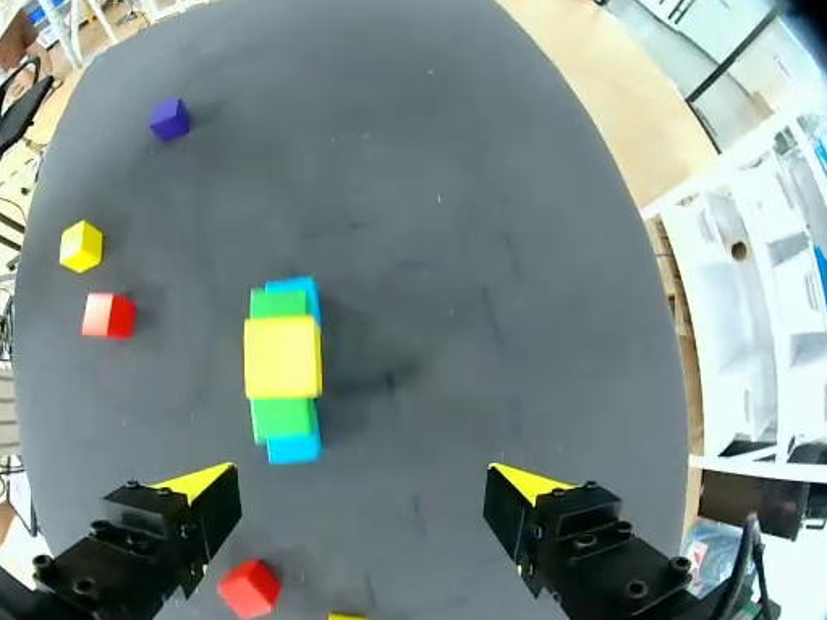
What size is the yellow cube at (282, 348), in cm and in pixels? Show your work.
Actual span ≈ 3.2 cm
Edges: (282, 318), (284, 397)
Span in pixels = √((284 - 282)² + (397 - 318)²) = 79 px
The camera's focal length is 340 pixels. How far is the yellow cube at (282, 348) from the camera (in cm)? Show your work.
Distance = focal length · actual span / span in pixels = 340 · 3.2 / 79 = 13.8 cm
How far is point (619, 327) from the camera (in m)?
0.237
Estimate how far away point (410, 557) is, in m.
0.211
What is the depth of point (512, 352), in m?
0.230
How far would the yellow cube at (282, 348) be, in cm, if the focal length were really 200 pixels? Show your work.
Distance = focal length · actual span / span in pixels = 200 · 3.2 / 79 = 8.1 cm
